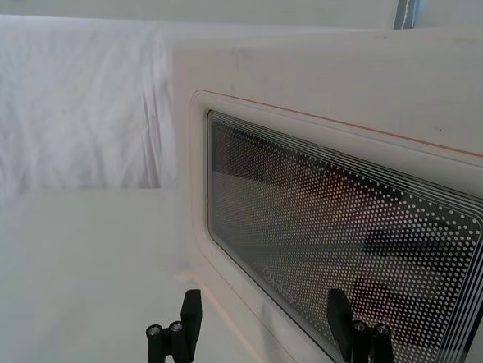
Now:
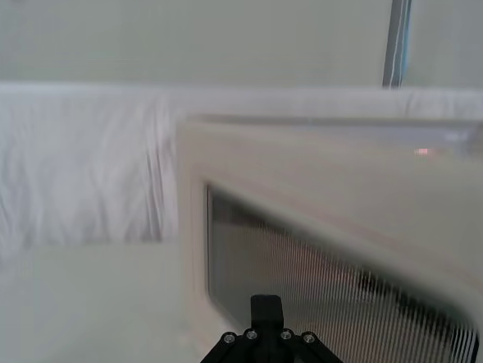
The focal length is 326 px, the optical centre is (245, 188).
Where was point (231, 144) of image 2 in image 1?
[234, 60]
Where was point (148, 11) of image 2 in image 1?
out of view
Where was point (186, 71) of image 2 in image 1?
[184, 10]
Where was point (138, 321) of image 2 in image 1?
[136, 260]
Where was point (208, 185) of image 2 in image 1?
[209, 111]
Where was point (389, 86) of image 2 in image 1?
[401, 32]
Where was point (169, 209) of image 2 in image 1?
[167, 156]
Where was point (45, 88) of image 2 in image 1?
[31, 21]
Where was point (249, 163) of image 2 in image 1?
[254, 78]
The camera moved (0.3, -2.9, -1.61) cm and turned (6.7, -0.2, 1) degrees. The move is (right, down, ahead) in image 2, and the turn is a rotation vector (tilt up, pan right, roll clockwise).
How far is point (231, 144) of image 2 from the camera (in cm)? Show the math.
In image 1: (234, 60)
Lens distortion: small
Without the rotation = (234, 60) rotated by (-6.7, 0.2, -1) degrees = (234, 102)
Disparity in y = 102 - 144 = -42 px
Pixels from centre = 102 - 188 = -86 px
Depth = (focal length * move down - pixels from centre * move ahead) / disparity = (326 * (-2.9) - (-86) * (-1.61)) / (-42) = (-945.4 - 138.46) / (-42) = -1083.86 / (-42) = 25.8 cm
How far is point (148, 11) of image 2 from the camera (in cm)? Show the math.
In image 1: out of view, so can't triangulate
Depth by eye: about 80.0 cm
